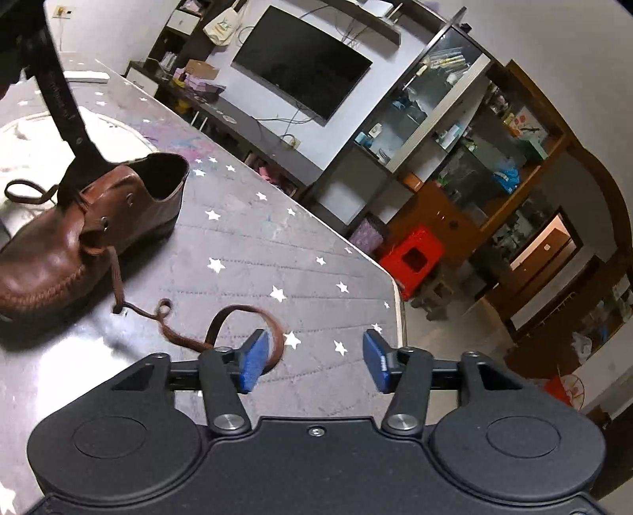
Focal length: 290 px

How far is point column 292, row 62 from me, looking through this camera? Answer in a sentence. It's roughly 1.95 metres from the lens.
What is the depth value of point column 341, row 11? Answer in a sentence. Point column 341, row 11 sits about 1.70 metres away.
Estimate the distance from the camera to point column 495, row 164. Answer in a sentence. I'd say 2.08 metres.
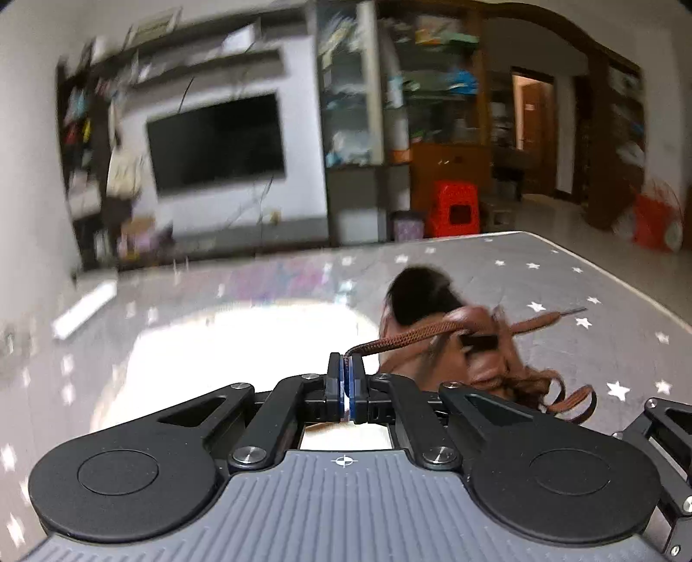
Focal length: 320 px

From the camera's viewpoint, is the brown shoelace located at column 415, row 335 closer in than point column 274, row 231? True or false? True.
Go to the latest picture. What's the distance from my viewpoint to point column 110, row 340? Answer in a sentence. That's 0.34 metres.
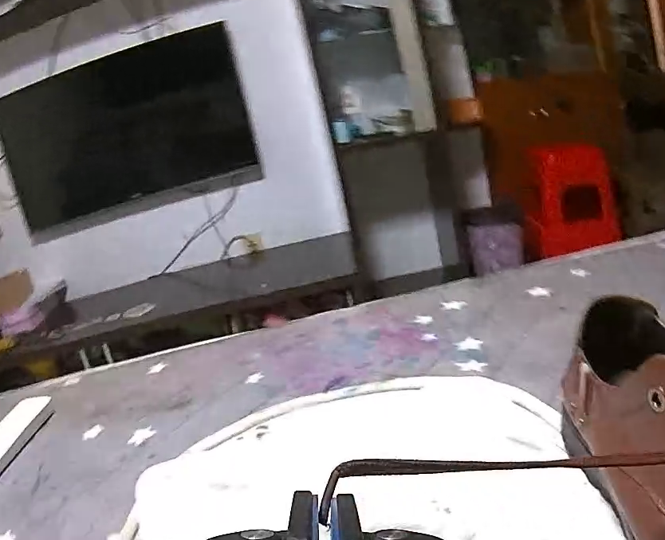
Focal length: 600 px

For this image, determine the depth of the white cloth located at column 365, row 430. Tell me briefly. Roughly 0.41 metres.
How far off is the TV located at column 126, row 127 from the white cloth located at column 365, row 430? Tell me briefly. About 2.14 metres apart.
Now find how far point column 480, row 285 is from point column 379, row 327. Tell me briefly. About 0.14 metres, straight-line.
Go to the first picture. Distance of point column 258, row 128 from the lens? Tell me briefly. Around 2.15 metres.
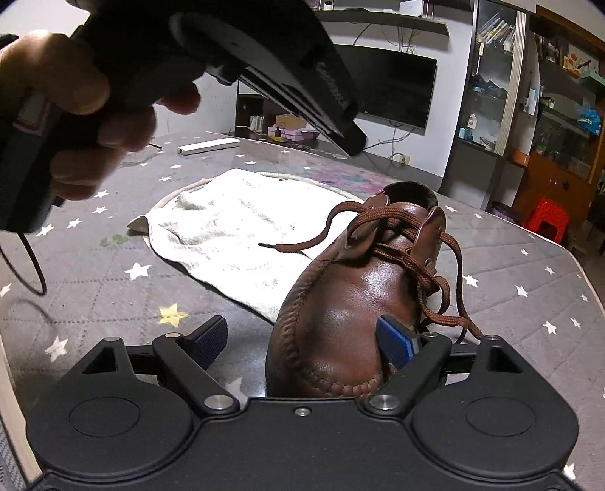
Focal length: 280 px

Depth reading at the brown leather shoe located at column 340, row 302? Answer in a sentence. Its depth is about 0.17 metres.
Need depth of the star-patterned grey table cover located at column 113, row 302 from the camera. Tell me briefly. Depth: 0.20 metres.
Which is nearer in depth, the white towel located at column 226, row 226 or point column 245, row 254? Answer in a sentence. Point column 245, row 254 is closer.
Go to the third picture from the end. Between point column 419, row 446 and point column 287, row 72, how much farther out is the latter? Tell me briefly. Just about 1.82 metres.
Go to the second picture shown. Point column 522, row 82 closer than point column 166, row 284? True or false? False.
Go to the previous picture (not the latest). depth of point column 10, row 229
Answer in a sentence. It's 2.32 metres away.
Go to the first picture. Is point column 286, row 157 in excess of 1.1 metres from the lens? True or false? True.
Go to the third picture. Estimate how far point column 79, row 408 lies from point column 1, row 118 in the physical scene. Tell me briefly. Around 2.13 metres.
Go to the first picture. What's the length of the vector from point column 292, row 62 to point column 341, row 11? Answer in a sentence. My estimate is 0.61 metres.
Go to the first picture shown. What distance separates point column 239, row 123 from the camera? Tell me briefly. Maybe 1.98 metres.
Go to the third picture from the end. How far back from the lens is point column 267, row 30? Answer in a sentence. I'd estimate 1.69 metres.
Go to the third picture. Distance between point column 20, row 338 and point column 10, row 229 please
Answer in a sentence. The distance is about 0.54 metres.
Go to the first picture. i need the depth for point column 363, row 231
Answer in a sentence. The depth is 2.07 metres.
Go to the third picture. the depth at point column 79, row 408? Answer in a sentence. That's 0.54 metres.
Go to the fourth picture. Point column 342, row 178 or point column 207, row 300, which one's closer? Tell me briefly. Point column 207, row 300.
